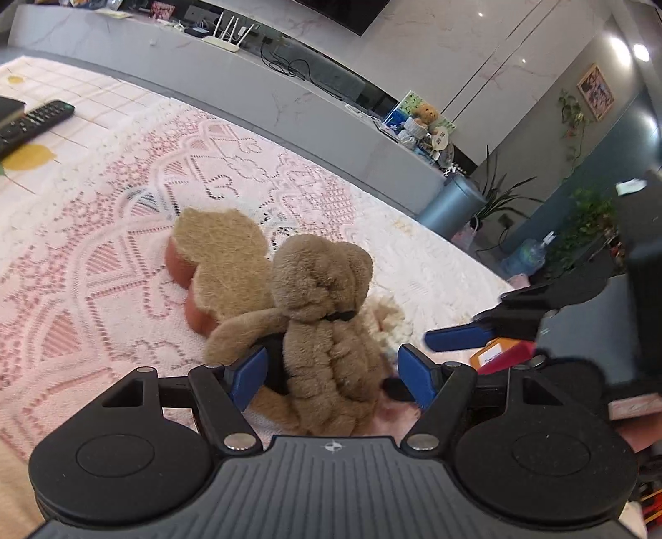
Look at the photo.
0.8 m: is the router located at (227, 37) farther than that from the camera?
Yep.
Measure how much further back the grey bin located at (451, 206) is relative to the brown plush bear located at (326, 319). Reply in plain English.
My estimate is 1.45 m.
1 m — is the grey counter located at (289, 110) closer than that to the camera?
Nope.
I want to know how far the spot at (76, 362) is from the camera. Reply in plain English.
0.13 m or so.
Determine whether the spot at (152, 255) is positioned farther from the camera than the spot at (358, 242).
Nope.
